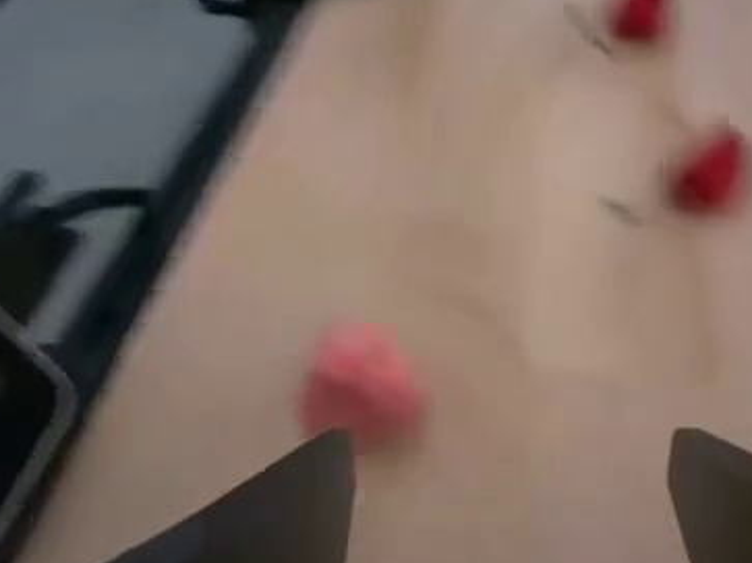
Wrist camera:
What depth does the camera see the red fruit at x=709, y=174 at? Roughly is fine.
=> 19 centimeters
My hand camera: how far up or down to the red fruit at x=709, y=174 from my aim? Roughly is fine.
=> 3 centimeters up
